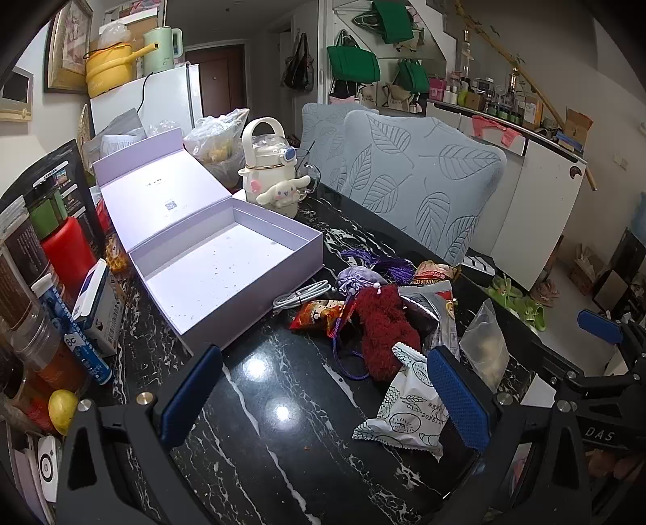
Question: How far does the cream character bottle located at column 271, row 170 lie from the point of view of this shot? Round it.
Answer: 37 cm.

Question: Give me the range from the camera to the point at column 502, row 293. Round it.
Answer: 123 cm.

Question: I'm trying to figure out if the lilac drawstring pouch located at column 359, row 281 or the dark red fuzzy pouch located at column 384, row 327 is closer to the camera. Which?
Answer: The dark red fuzzy pouch.

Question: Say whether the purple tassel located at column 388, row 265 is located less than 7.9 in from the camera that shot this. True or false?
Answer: False.

